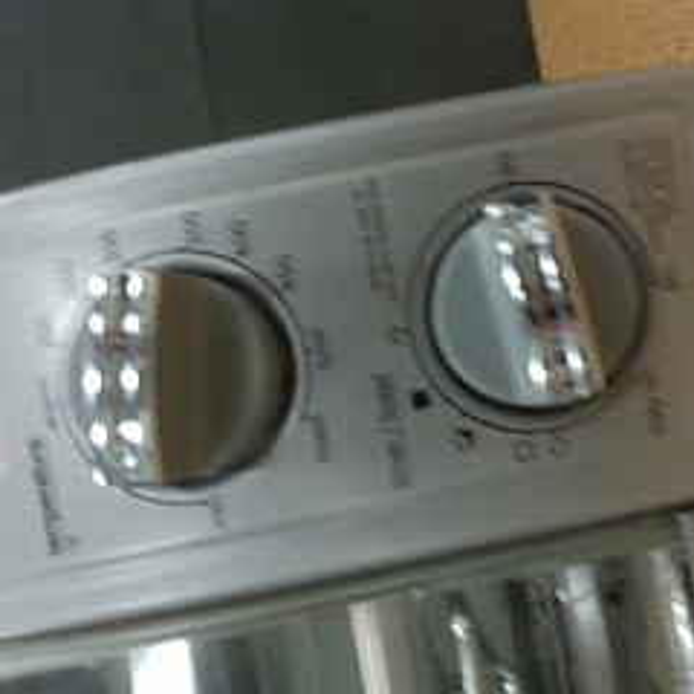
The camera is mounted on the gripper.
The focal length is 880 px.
What distance is the round knob at (180, 368) from the camera at (cm)? Tell me briefly. -> Close to 13.7 centimetres.
7 centimetres: is the round knob at (180, 368) wider than that? Return a boolean. -> false
